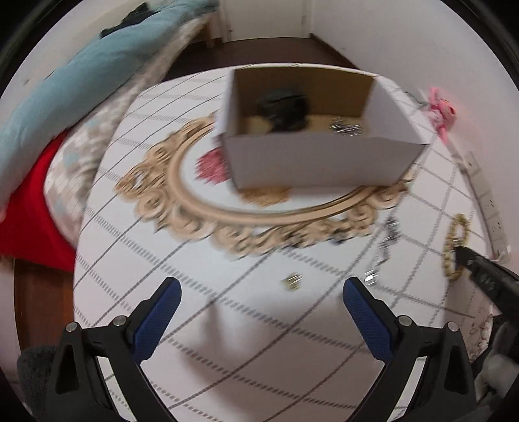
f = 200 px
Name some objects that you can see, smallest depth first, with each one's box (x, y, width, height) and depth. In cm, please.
- white cardboard box: [217, 65, 212, 124], 12.2 cm
- silver chain jewelry: [364, 216, 37, 69], 16.6 cm
- black cloth: [257, 88, 51, 44], 17.9 cm
- silver chain jewelry: [329, 118, 34, 18], 21.2 cm

